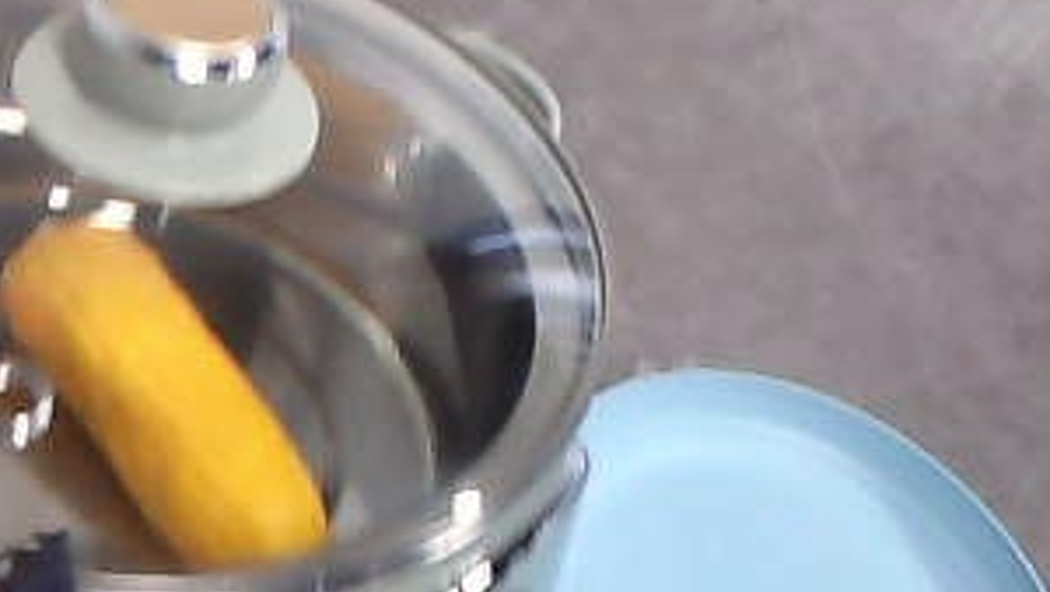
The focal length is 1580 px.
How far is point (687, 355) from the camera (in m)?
0.627
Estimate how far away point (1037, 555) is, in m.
0.609
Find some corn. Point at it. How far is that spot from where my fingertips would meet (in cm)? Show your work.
Where the fingertips would meet: at (612, 578), depth ≈ 13.3 cm
Corn: at (194, 446), depth ≈ 40.9 cm
Ahead = object depth − fingertip depth = 40.9 − 13.3 = 27.6 cm
Right of the fingertips ≈ -10.8 cm
Down from the fingertips ≈ 2.2 cm
Distance = √(ahead² + right² + down²) = √(27.6² + (-10.8)² + 2.2²) = 29.7 cm
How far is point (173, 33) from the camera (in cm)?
35.5
